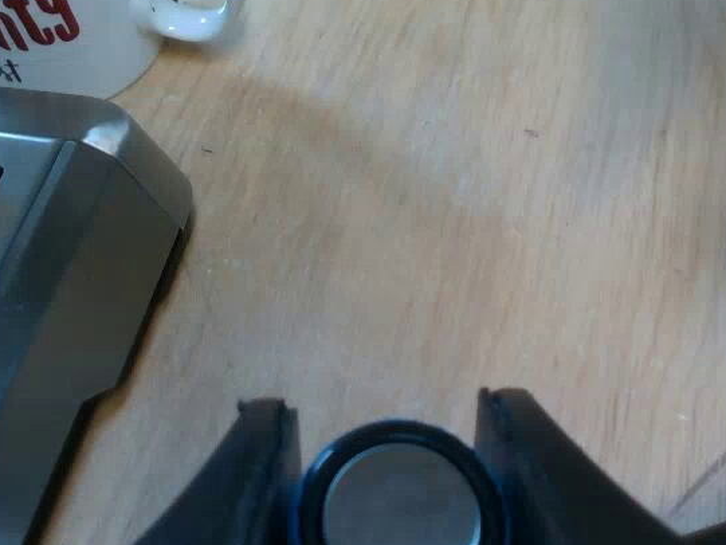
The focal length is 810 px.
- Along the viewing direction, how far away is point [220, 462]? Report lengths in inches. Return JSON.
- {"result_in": 3.8}
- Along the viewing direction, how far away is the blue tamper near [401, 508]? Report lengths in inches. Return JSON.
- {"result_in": 3.7}
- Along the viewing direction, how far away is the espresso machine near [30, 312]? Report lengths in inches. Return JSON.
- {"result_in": 8.3}
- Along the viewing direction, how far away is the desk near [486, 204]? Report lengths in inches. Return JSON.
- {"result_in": 10.9}
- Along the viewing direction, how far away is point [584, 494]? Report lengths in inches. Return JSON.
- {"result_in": 3.4}
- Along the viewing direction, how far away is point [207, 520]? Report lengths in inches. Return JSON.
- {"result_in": 3.3}
